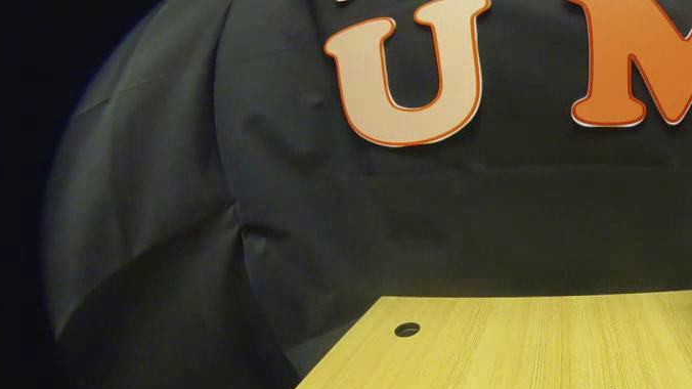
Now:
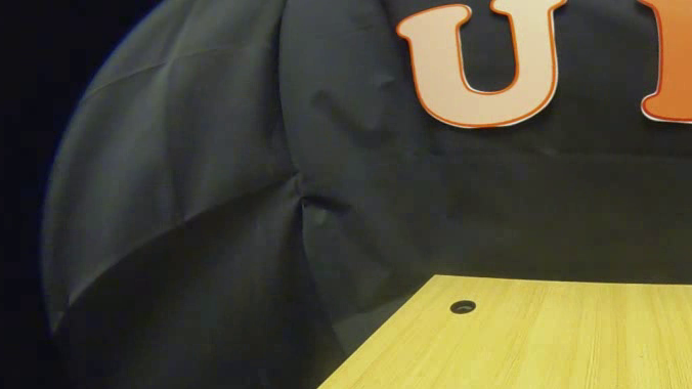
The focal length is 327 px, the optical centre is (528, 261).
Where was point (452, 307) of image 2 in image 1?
[397, 330]
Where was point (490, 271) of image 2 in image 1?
[433, 292]
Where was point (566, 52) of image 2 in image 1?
[491, 60]
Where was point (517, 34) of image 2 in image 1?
[440, 44]
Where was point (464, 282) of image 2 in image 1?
[409, 303]
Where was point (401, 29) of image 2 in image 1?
[328, 47]
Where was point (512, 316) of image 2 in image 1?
[456, 337]
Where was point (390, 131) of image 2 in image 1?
[322, 154]
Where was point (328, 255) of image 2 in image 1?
[272, 282]
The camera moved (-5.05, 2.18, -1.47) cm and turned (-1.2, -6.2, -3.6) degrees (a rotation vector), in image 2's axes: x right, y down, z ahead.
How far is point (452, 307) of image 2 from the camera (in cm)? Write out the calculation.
Same point in image 1: (397, 330)
Lens distortion: too large to triangulate
Depth by eye ≈ 64.1 cm
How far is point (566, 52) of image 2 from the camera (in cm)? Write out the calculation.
Same point in image 1: (491, 60)
Lens distortion: too large to triangulate
Depth by eye ≈ 43.0 cm
